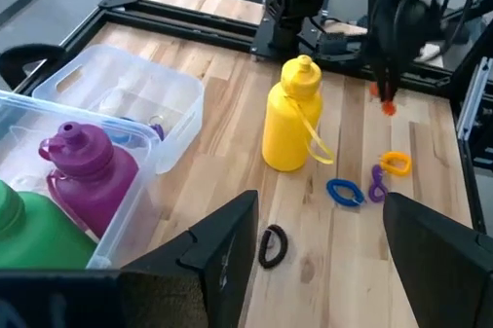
The lateral and vertical move bringing the gripper in line with the green bottle @ column 32, row 238 is 22.8 centimeters left and 9.9 centimeters down.
The gap between the jaw tips and the purple bottle @ column 91, row 177 is about 25.8 centimeters.
The picture puts the green bottle @ column 32, row 238 at a depth of 26.1 centimeters.
